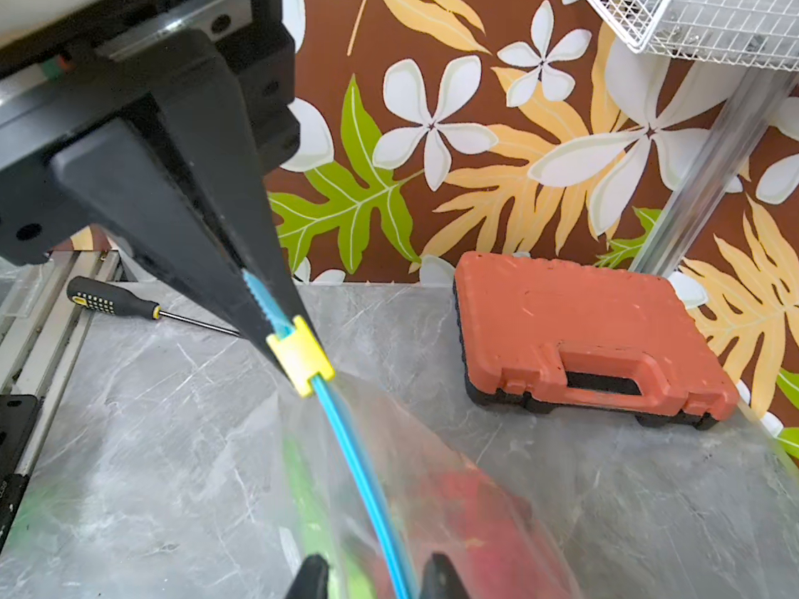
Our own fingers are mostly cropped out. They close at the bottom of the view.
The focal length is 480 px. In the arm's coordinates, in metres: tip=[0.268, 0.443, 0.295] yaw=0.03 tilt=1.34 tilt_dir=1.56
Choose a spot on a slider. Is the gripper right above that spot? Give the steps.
Slider: at (301, 356)
Where the gripper would land: (375, 580)
Gap right in the picture ~ -0.021 m
Gap up in the picture ~ 0.048 m
Picture right, in the arm's axes = (cos(yaw), sin(yaw)) = (cos(0.03), sin(0.03)) = (1.000, 0.030)
Picture up, in the arm's axes = (-sin(yaw), cos(yaw)) = (-0.030, 1.000)
Move = gap right * picture right + gap up * picture up = -0.021 * (1.000, 0.030) + 0.048 * (-0.030, 1.000) = (-0.022, 0.047) m
Goal = tip + move = (0.268, 0.443) + (-0.022, 0.047) = (0.246, 0.490) m
Distance to move = sqrt((-0.022)**2 + 0.047**2) = 0.052 m
Lined up (within 0.02 m)? 0.052 >= 0.02, so no
